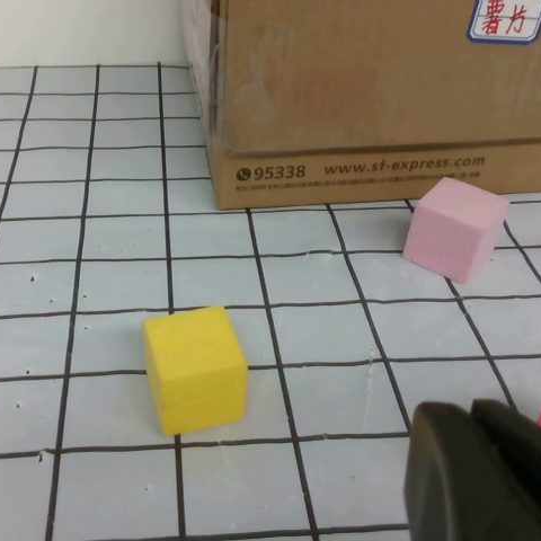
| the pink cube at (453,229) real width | 0.05 m |
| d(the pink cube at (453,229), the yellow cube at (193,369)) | 0.16 m |
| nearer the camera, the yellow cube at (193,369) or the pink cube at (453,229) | the yellow cube |
